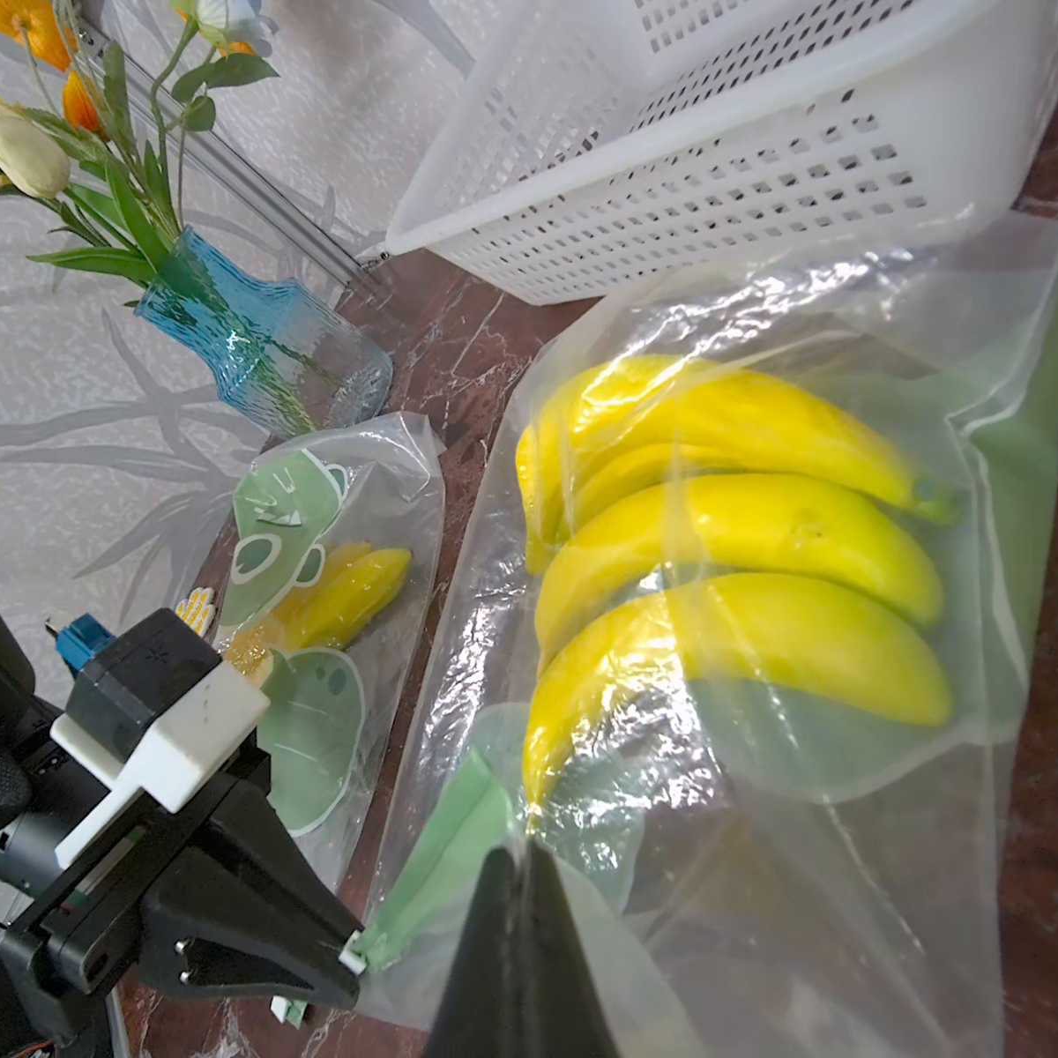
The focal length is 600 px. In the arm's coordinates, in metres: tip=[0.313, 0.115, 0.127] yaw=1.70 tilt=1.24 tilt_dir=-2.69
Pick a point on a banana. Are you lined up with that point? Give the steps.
Banana: at (777, 523)
Going straight down, the gripper lands at: (806, 938)
Offset right in the picture ~ 0.034 m (as if seen from straight overhead; perspective puts the point's pixel left of the landing spot)
Offset up in the picture ~ 0.096 m
Picture right, in the arm's axes = (cos(yaw), sin(yaw)) = (cos(1.70), sin(1.70)) = (-0.129, 0.992)
Picture up, in the arm's axes = (-sin(yaw), cos(yaw)) = (-0.992, -0.129)
Move = offset right * picture right + offset up * picture up = 0.034 * (-0.129, 0.992) + 0.096 * (-0.992, -0.129) = (-0.100, 0.021) m
New position = tip + move = (0.313, 0.115) + (-0.100, 0.021) = (0.213, 0.136) m
Distance to move = sqrt((-0.100)**2 + 0.021**2) = 0.102 m
Lined up (within 0.02 m)? 0.102 >= 0.02, so no
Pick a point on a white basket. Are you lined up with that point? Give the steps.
White basket: at (659, 134)
Going straight down, the gripper lands at: (806, 938)
Offset right in the picture ~ 0.049 m (as if seen from straight overhead; perspective puts the point's pixel left of the landing spot)
Offset up in the picture ~ 0.202 m
Picture right, in the arm's axes = (cos(yaw), sin(yaw)) = (cos(1.70), sin(1.70)) = (-0.129, 0.992)
Picture up, in the arm's axes = (-sin(yaw), cos(yaw)) = (-0.992, -0.129)
Move = offset right * picture right + offset up * picture up = 0.049 * (-0.129, 0.992) + 0.202 * (-0.992, -0.129) = (-0.207, 0.023) m
New position = tip + move = (0.313, 0.115) + (-0.207, 0.023) = (0.106, 0.138) m
Distance to move = sqrt((-0.207)**2 + 0.023**2) = 0.208 m
Lined up (within 0.02 m)? 0.208 >= 0.02, so no
